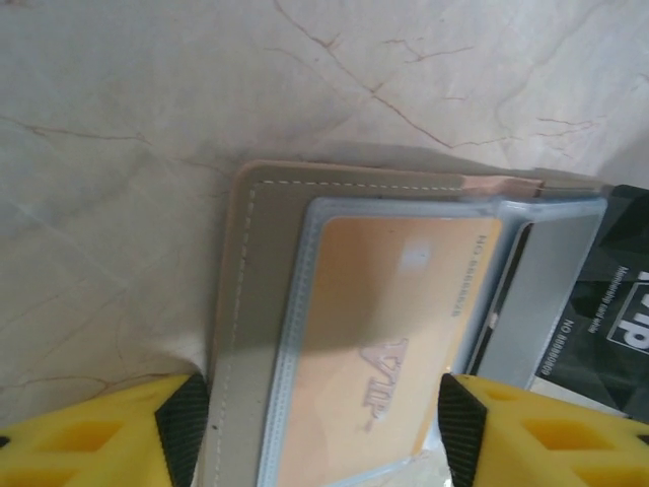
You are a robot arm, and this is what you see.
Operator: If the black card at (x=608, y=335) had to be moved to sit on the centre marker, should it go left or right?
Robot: left
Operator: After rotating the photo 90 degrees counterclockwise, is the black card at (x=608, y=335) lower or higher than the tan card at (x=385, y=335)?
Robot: higher
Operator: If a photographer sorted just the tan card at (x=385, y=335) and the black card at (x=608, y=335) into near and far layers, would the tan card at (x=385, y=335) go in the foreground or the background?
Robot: the foreground
